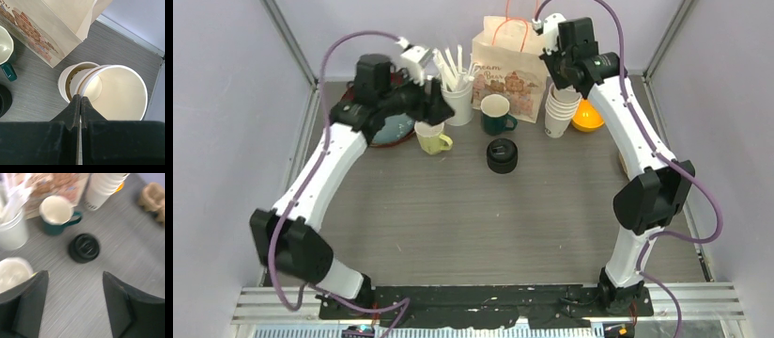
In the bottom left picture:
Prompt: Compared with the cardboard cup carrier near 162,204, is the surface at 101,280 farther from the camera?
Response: no

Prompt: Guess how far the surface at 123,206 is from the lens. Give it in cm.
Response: approx. 57.2 cm

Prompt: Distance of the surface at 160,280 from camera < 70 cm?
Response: yes

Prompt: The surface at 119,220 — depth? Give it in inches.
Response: approx. 21.5 in

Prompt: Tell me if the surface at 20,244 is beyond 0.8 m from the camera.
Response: no

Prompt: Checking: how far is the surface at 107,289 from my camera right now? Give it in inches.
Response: approx. 5.0 in

